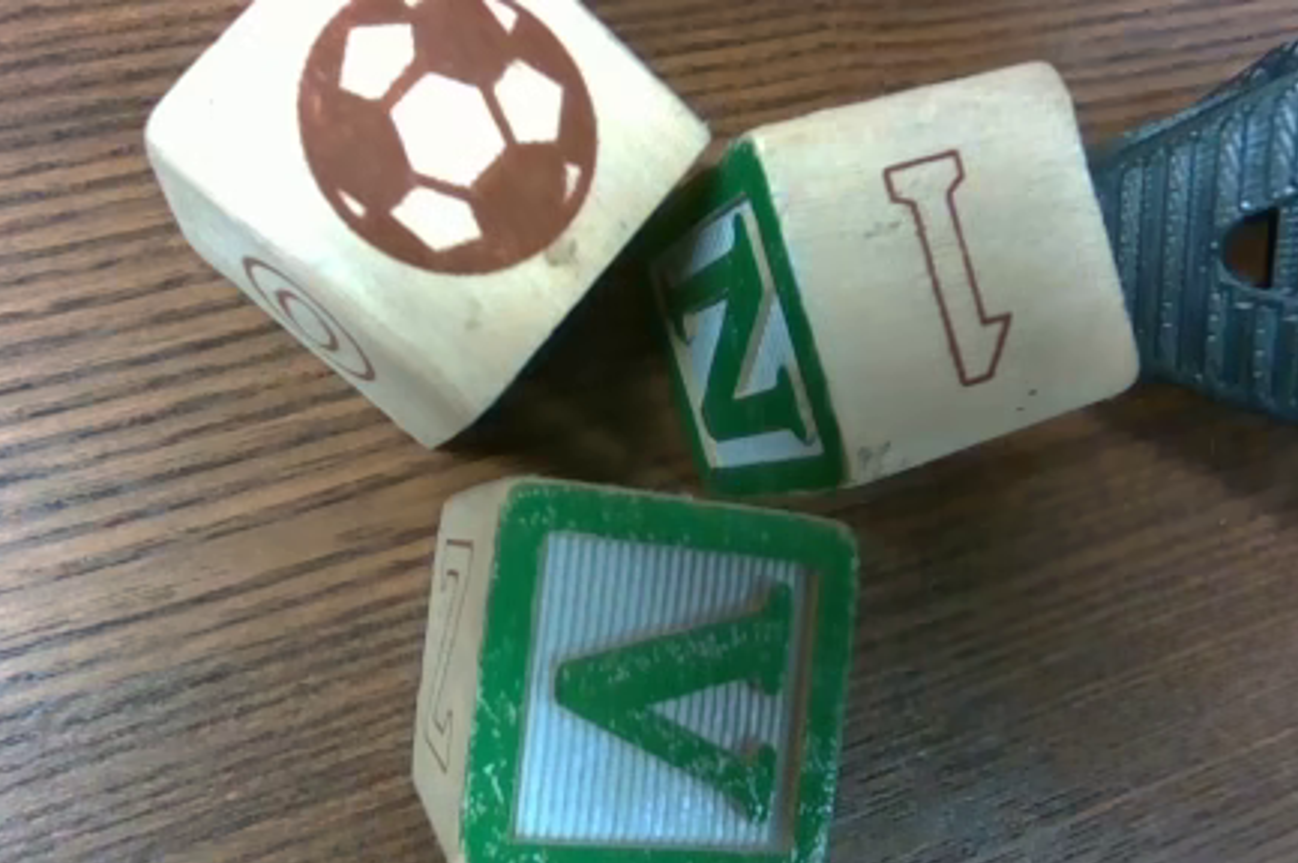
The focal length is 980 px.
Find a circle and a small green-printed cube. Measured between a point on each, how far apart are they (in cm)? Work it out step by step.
Circle: pixel (445, 106), depth ≈ 7.0 cm
Small green-printed cube: pixel (640, 612), depth ≈ 7.4 cm
Offset in the image plane ≈ 4.0 cm
Depth offset = 7.4 - 7.0 = 0.4 cm
Straight-line distance = √(offset in the image plane² + depth offset²) = √(4.0² + 0.4²) = 4.0 cm
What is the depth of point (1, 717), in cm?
9.1
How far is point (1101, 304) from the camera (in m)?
0.084
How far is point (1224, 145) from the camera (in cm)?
8.1
